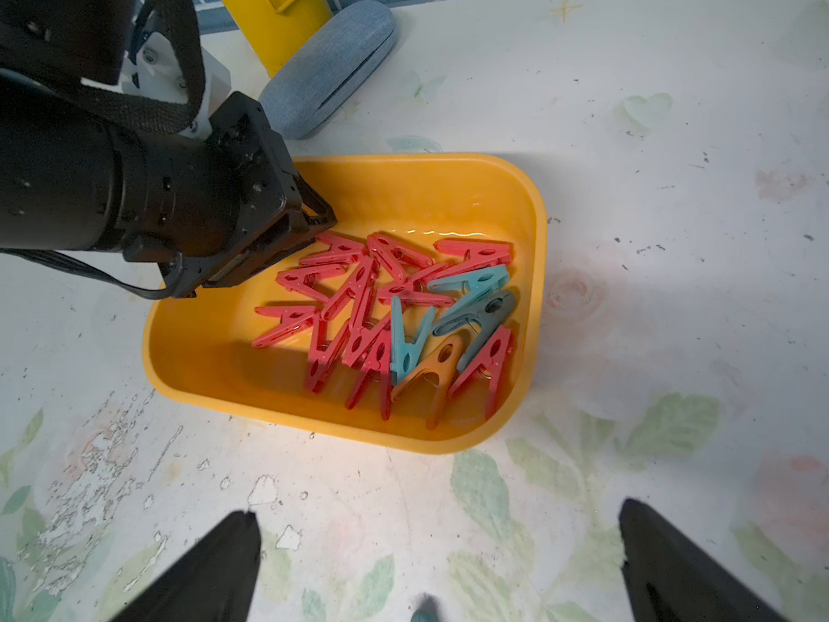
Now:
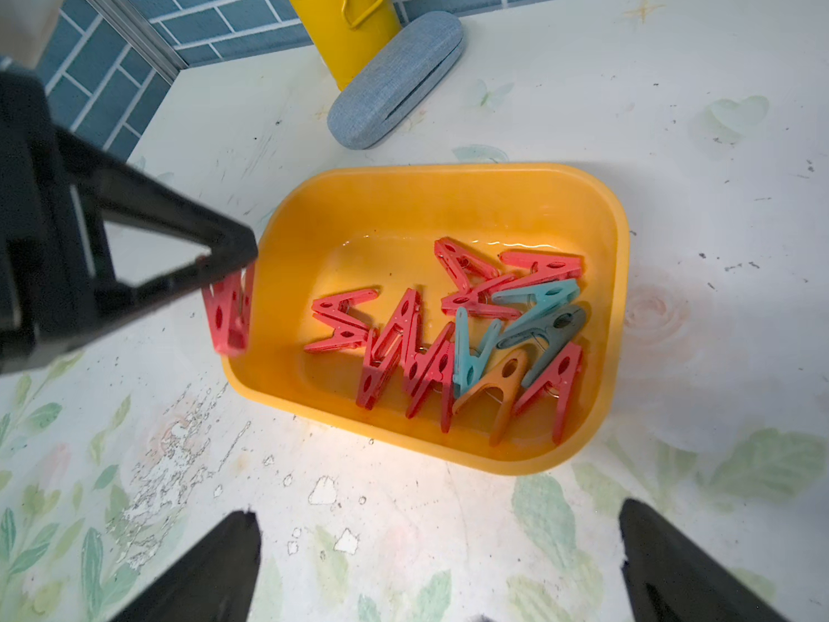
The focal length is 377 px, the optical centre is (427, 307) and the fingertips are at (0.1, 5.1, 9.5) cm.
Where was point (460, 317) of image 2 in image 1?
[395, 306]
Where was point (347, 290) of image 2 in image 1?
[283, 284]
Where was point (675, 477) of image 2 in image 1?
[596, 444]
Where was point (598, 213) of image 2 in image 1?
[521, 202]
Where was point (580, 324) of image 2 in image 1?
[510, 307]
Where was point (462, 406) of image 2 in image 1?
[400, 393]
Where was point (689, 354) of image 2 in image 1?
[607, 331]
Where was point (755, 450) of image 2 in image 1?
[662, 413]
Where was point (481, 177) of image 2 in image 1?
[414, 166]
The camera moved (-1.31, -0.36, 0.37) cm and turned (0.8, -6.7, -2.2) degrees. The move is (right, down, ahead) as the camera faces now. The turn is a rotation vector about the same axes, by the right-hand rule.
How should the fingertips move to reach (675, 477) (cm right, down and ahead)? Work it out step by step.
Same point in image 1: (596, 444)
Lens distortion: small
Without the rotation = (596, 444) rotated by (-0.8, 6.7, 2.2) degrees = (647, 466)
Parallax in x = 647 - 675 = -28 px
Pixels from centre = 647 - 427 = 220 px
Depth = (focal length × move right - pixels from centre × move ahead) / parallax = (377 × (-1.31) - 220 × 0.37) / (-28) = (-493.87 - 81.4) / (-28) = -575.27 / (-28) = 20.5 cm
Right of the camera ≈ 13.5 cm
Down from the camera ≈ 8.6 cm
Offset = (right, down, depth) - fingertips = (13.5, 8.6, 20.5) - (0.1, 5.1, 9.5) = (13.4, 3.5, 11.0) cm
Is that point where the fingertips would close? no
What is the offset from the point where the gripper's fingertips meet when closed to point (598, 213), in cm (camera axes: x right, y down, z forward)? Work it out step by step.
Same point in image 1: (521, 202)
Lens distortion: small
Without the rotation = (521, 202) rotated by (-0.8, 6.7, 2.2) degrees = (573, 208)
Parallax in x = 573 - 598 = -25 px
Pixels from centre = 573 - 427 = 146 px
Depth = (focal length × move right - pixels from centre × move ahead) / parallax = (377 × (-1.31) - 146 × 0.37) / (-25) = (-493.87 - 54.02) / (-25) = -547.89 / (-25) = 21.9 cm
Right of the camera ≈ 10.0 cm
Down from the camera ≈ -5.1 cm
Offset = (right, down, depth) - fingertips = (10.0, -5.1, 21.9) - (0.1, 5.1, 9.5) = (9.9, -10.2, 12.4) cm
Is that point where the fingertips would close? no
